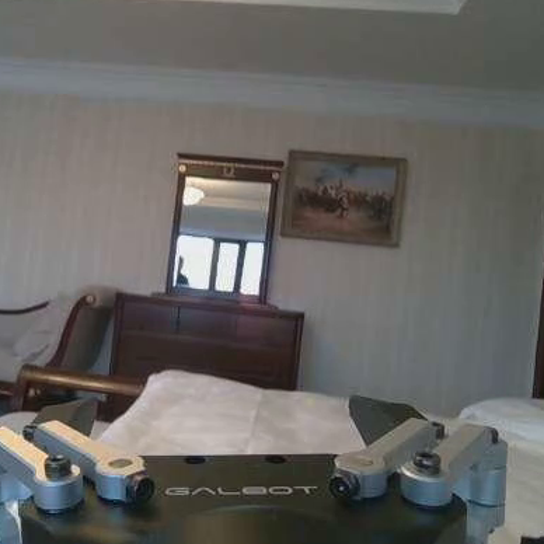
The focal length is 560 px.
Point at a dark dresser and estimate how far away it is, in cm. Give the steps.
Pixel: (240, 342)
Edge pixels: (113, 333), (299, 348)
Size in pixels = sqrt((299 - 113)^2 + (348 - 333)^2) = 187 px
True size ≈ 112.8 cm
Depth = focal length * true size / size in pixels = 560 * 112.8 / 187 = 337.8 cm
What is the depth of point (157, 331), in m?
3.375
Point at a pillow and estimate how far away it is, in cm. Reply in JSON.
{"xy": [34, 347], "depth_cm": 335.8}
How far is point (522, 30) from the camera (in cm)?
288.2
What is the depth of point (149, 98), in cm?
390.1
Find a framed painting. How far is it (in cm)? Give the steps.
Pixel: (342, 196)
Edge pixels: (284, 192), (402, 203)
Size in pixels = sqrt((402 - 284)^2 + (203 - 192)^2) = 119 px
True size ≈ 78.3 cm
Depth = focal length * true size / size in pixels = 560 * 78.3 / 119 = 368.5 cm
